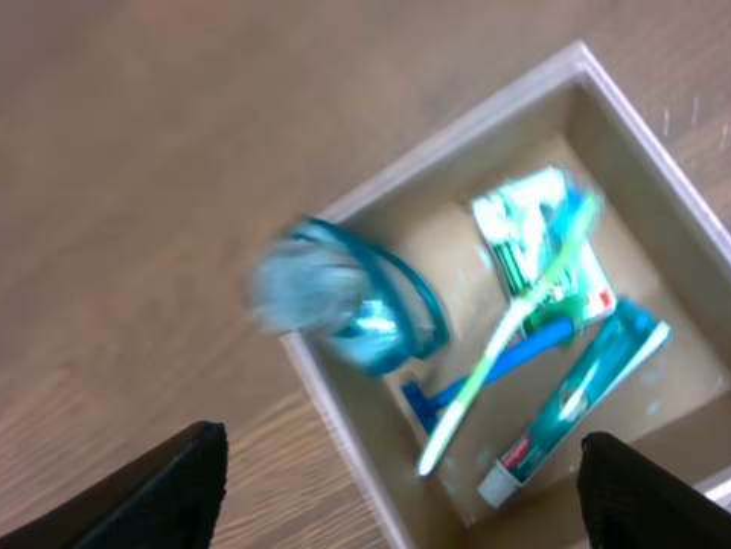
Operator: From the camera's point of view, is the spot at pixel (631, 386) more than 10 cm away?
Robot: yep
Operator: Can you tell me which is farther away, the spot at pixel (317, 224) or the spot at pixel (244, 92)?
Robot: spot at pixel (244, 92)
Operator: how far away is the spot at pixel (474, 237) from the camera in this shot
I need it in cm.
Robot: 31.9
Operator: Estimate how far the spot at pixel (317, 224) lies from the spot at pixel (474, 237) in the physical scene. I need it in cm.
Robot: 14.0
